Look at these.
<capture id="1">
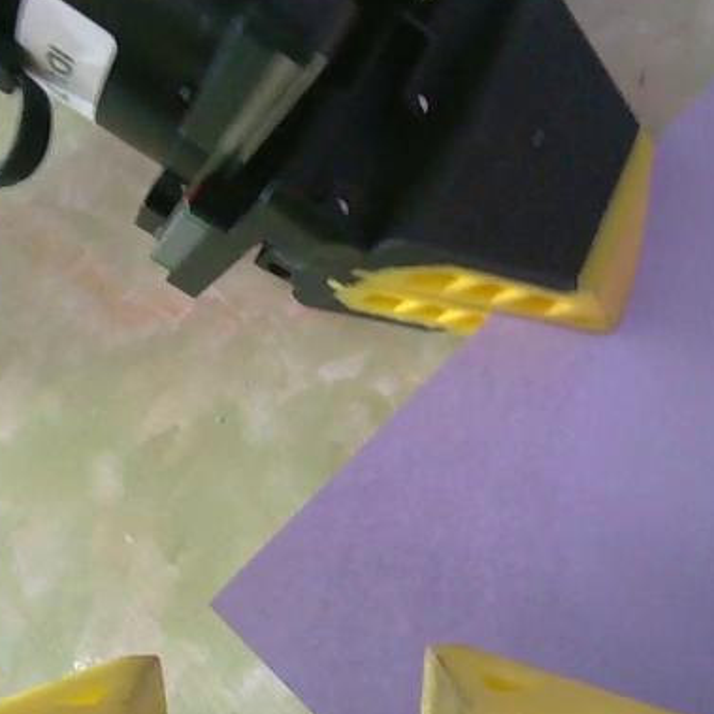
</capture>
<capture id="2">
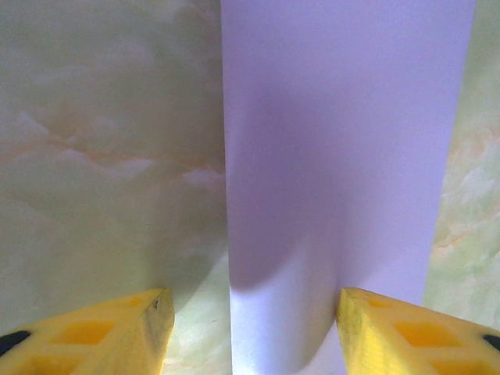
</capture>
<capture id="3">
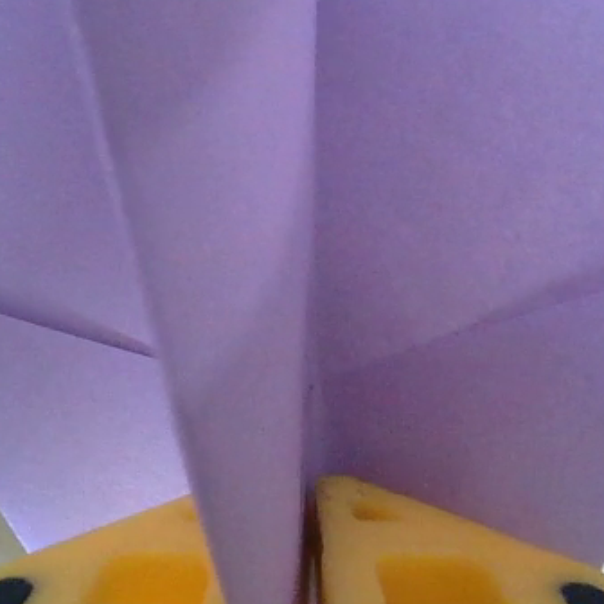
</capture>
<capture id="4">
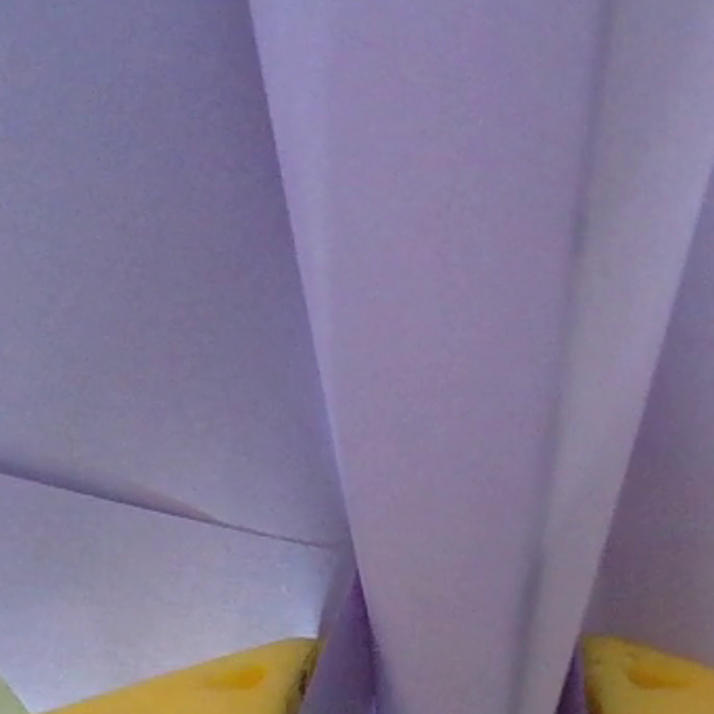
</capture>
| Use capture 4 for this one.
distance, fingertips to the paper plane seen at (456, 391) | 4 centimeters |
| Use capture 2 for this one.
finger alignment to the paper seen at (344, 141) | Right: 3 centimeters; up: 4 centimeters |
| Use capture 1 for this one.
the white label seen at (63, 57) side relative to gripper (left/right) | Left |
